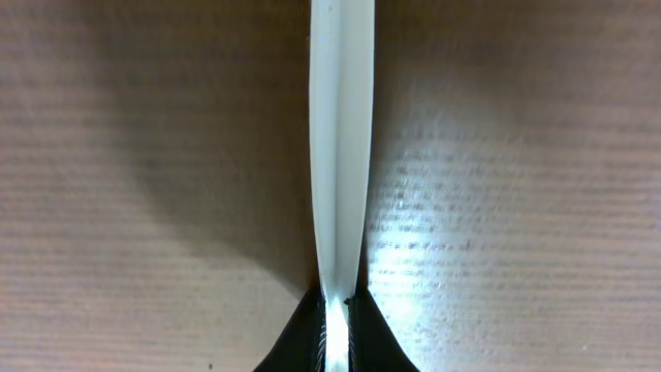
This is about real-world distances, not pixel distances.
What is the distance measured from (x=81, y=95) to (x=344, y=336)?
8.9cm

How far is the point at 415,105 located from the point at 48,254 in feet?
0.326

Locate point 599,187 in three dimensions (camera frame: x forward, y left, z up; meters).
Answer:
(0.075, -0.060, 0.000)

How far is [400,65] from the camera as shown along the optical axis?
0.197ft

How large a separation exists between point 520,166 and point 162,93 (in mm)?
74

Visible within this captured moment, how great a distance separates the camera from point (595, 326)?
0.341ft

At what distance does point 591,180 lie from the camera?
7.4 centimetres

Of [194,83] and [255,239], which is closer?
[194,83]

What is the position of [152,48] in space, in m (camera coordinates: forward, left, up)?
(0.059, 0.032, 0.024)

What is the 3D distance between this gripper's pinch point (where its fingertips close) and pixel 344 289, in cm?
0.9

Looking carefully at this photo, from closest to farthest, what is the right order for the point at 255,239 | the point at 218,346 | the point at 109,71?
the point at 109,71 → the point at 255,239 → the point at 218,346

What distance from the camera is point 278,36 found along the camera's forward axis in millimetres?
57

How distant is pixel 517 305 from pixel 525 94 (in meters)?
0.066

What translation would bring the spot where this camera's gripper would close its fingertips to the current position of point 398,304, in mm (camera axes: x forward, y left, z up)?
(2, -20, -1)

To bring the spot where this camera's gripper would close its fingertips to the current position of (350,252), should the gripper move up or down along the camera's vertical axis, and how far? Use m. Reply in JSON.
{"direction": "up", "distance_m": 0.017}

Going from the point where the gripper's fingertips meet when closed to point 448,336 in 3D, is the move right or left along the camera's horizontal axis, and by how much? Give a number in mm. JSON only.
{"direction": "right", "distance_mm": 38}

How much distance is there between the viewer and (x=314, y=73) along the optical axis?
0.197 feet

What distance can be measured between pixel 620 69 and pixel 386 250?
0.059 m

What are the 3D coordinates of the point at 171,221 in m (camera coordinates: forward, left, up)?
(0.081, 0.039, -0.008)

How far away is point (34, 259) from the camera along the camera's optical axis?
8.8cm

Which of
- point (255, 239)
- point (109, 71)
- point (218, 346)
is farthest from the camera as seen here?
point (218, 346)

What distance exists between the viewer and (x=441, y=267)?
0.292ft

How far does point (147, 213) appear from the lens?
79 mm

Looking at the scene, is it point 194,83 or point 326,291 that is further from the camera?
point 326,291

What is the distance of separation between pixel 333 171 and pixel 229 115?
24 millimetres

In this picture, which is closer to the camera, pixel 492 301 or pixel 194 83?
pixel 194 83

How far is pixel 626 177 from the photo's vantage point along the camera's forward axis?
7.4 cm
